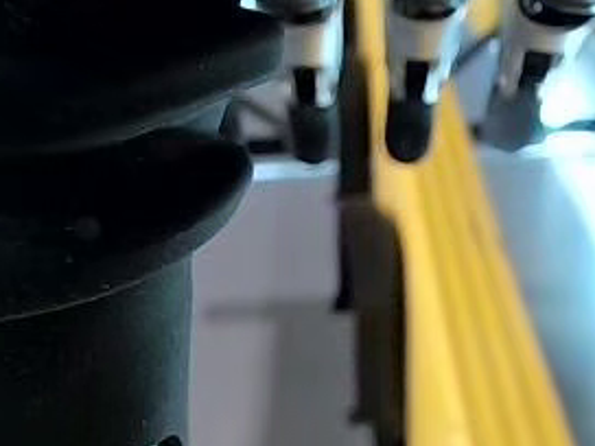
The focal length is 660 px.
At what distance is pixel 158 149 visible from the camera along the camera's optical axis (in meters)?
0.065

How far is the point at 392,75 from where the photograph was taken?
0.160 metres

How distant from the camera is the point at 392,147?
0.175 meters

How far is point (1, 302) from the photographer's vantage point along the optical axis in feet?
0.189

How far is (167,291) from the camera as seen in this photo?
0.242ft

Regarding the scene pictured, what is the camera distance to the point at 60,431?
0.074 metres

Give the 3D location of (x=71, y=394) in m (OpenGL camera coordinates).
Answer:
(-0.024, -0.019, -0.072)

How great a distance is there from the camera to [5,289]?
5.7 cm

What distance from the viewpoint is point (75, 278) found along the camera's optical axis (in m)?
0.059

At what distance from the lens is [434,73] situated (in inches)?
6.20

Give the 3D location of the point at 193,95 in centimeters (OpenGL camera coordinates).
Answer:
(-0.9, 1.2, -6.0)
